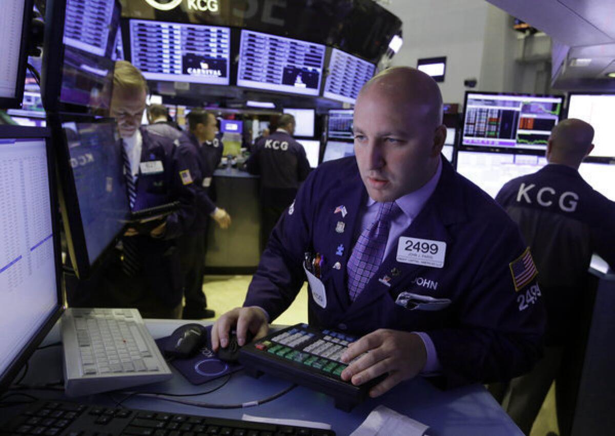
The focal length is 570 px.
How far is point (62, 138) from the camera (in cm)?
89.3
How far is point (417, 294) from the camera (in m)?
1.063
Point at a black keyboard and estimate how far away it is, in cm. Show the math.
Location: (307, 362)
Endpoints: (249, 344), (375, 383)
Apparent size = √((375 - 249)² + (383 - 344)²) = 132 px
Real size ≈ 20.6 cm
Depth = focal length × real size / apparent size = 570 × 20.6 / 132 = 89.0 cm
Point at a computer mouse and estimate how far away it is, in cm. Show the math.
Location: (186, 341)
Endpoints: (164, 354), (206, 329)
Apparent size = √((206 - 164)² + (354 - 329)²) = 49 px
Real size ≈ 8.3 cm
Depth = focal length × real size / apparent size = 570 × 8.3 / 49 = 96.6 cm
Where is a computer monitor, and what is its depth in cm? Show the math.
Location: (89, 188)
Endpoints: (87, 119), (88, 274)
Apparent size = √((88 - 87)² + (274 - 119)²) = 155 px
Real size ≈ 27.9 cm
Depth = focal length × real size / apparent size = 570 × 27.9 / 155 = 102.6 cm
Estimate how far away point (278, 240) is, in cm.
131.5
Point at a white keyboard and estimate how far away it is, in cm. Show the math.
Location: (108, 352)
Endpoints: (62, 340), (166, 364)
Apparent size = √((166 - 62)² + (364 - 340)²) = 107 px
Real size ≈ 16.5 cm
Depth = focal length × real size / apparent size = 570 × 16.5 / 107 = 87.9 cm
